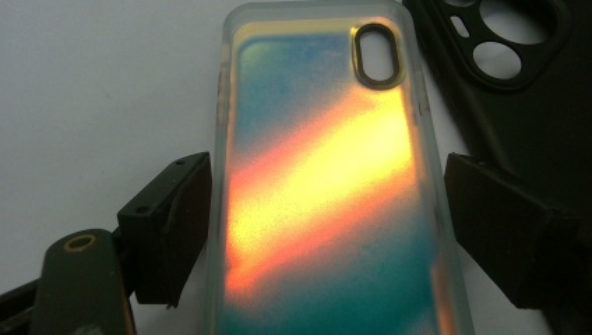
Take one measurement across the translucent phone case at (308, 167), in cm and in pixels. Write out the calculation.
Real span ≈ 6.8 cm
Edges: (215, 167), (440, 167)
Apparent span = 440 - 215 = 225 px
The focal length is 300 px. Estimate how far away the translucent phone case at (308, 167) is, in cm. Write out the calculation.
Depth = focal length × real span / apparent span = 300 × 6.8 / 225 = 9.1 cm
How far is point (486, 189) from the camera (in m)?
0.075
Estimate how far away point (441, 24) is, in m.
0.116
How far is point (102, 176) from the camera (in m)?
0.107
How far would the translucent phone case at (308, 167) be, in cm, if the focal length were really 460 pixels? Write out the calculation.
Depth = focal length × real span / apparent span = 460 × 6.8 / 225 = 13.9 cm
